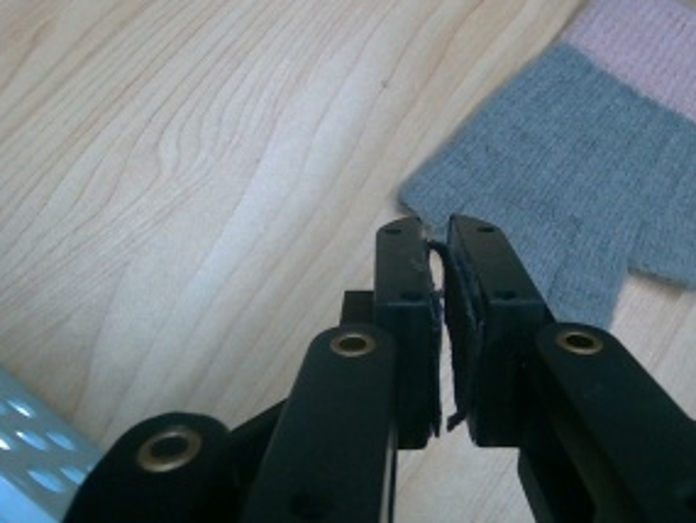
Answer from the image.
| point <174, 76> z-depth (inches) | 9 |
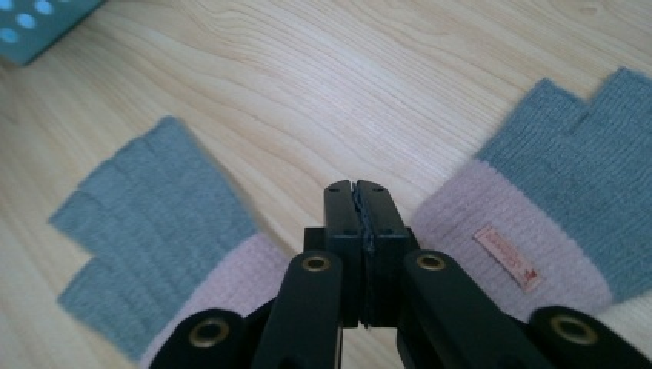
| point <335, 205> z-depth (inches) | 4 |
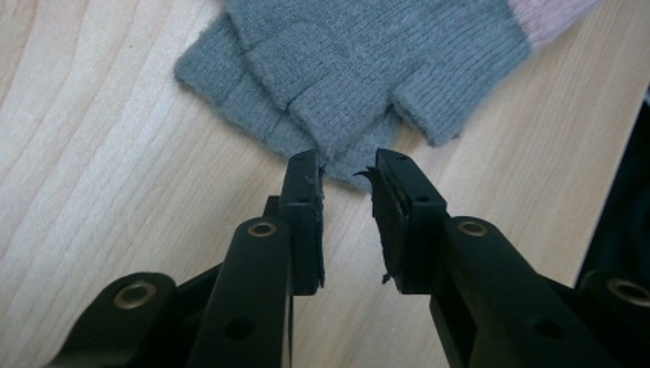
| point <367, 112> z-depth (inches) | 5 |
